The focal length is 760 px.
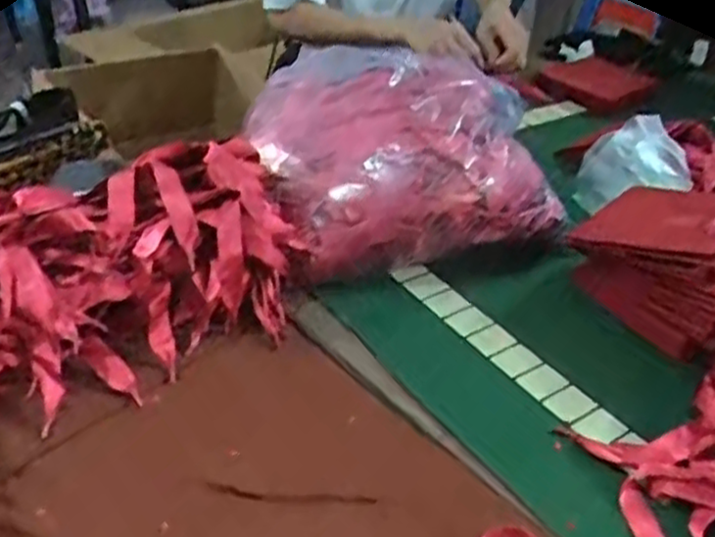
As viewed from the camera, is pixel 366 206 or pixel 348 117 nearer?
pixel 366 206

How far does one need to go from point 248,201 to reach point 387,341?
18.0cm

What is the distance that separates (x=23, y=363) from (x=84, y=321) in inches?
2.28

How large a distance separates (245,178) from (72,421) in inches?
9.99

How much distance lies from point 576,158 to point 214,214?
1.602ft

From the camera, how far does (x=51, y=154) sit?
3.278 ft

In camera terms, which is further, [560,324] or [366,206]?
[560,324]

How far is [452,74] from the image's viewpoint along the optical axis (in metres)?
0.81

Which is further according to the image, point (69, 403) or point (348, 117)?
point (348, 117)

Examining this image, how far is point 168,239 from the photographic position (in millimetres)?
657

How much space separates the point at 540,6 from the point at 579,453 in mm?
1937

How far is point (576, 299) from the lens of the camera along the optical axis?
807mm

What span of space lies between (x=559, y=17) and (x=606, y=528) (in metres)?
1.88

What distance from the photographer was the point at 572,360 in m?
0.86

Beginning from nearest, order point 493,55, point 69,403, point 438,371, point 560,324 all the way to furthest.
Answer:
point 69,403
point 438,371
point 560,324
point 493,55

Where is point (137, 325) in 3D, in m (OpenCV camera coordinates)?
(-0.185, 0.048, 0.637)

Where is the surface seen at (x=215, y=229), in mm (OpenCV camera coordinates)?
(-124, -34, 663)

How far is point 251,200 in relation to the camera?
2.245 ft

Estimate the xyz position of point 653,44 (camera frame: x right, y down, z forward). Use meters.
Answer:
(0.750, -0.567, 1.920)

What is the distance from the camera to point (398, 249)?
70.8cm

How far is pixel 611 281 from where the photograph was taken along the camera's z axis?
74.5 centimetres

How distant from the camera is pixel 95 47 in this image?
8.489 feet

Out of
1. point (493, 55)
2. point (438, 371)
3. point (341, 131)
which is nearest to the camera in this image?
point (438, 371)
